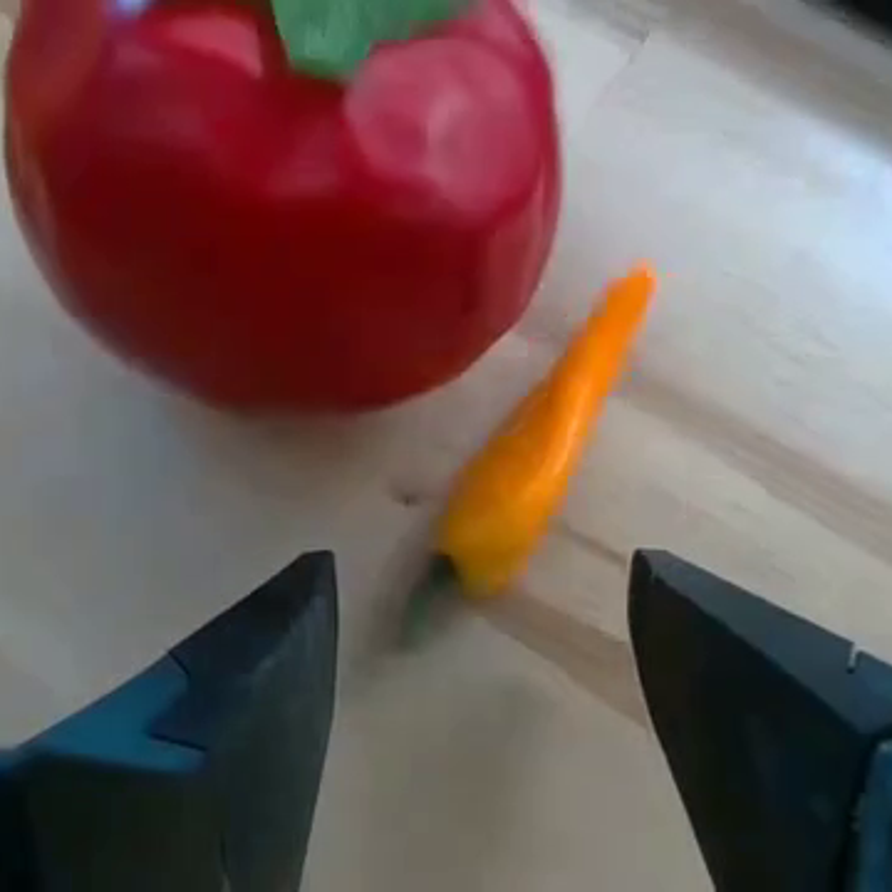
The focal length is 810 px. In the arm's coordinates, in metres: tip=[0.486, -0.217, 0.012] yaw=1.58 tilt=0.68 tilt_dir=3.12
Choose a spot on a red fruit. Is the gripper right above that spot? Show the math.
Red fruit: at (291, 224)
Spot straight below the gripper: (494, 595)
Offset right in the picture ≈ -0.025 m
Offset up in the picture ≈ 0.028 m
Picture right, in the arm's axes = (cos(yaw), sin(yaw)) = (cos(1.58), sin(1.58)) = (-0.009, 1.000)
Picture up, in the arm's axes = (-sin(yaw), cos(yaw)) = (-1.000, -0.009)
Move = offset right · picture right + offset up · picture up = -0.025 · (-0.009, 1.000) + 0.028 · (-1.000, -0.009) = (-0.028, -0.025) m
New position = tip + move = (0.486, -0.217) + (-0.028, -0.025) = (0.458, -0.242) m
Distance to move = √((-0.028)² + (-0.025)²) = 0.038 m
Lined up (within 0.02 m)? 0.038 ≥ 0.02, so no
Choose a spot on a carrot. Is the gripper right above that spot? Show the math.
Carrot: at (511, 486)
Spot straight below the gripper: (494, 595)
Offset right in the picture ≈ 0.002 m
Offset up in the picture ≈ 0.014 m
Picture right, in the arm's axes = (cos(yaw), sin(yaw)) = (cos(1.58), sin(1.58)) = (-0.009, 1.000)
Picture up, in the arm's axes = (-sin(yaw), cos(yaw)) = (-1.000, -0.009)
Move = offset right · picture right + offset up · picture up = 0.002 · (-0.009, 1.000) + 0.014 · (-1.000, -0.009) = (-0.014, 0.002) m
New position = tip + move = (0.486, -0.217) + (-0.014, 0.002) = (0.472, -0.215) m
Distance to move = √((-0.014)² + 0.002²) = 0.014 m
Lined up (within 0.02 m)? 0.014 < 0.02, so yes
